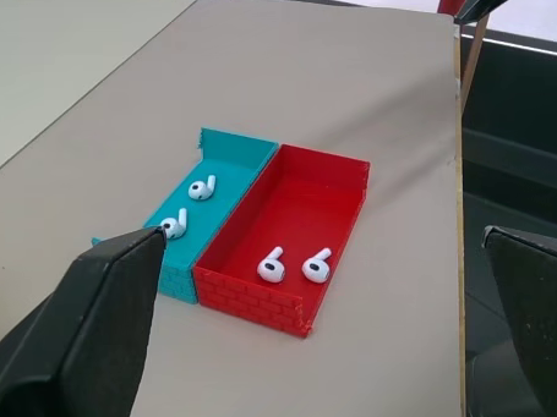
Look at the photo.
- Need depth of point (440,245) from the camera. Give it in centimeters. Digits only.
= 33.7
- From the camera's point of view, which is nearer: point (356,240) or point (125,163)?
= point (356,240)
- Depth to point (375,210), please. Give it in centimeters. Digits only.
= 36.6
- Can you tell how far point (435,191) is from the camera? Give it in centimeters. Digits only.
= 38.1
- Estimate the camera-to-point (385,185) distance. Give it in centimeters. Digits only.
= 38.9
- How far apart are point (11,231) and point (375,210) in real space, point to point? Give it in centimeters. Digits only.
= 27.2
